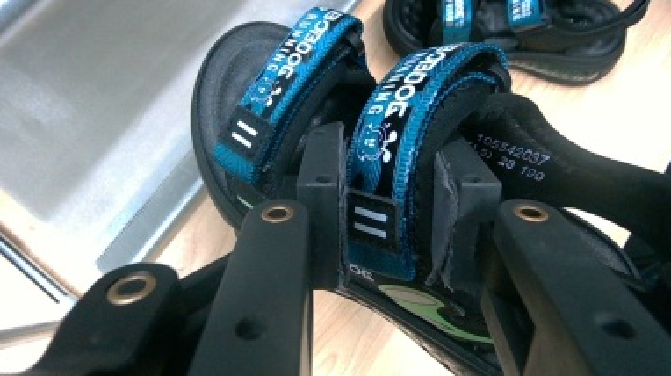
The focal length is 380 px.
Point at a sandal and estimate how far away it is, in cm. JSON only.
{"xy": [557, 28], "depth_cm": 25.1}
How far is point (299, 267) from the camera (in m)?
0.06
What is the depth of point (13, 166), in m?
0.28
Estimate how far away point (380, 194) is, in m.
0.09
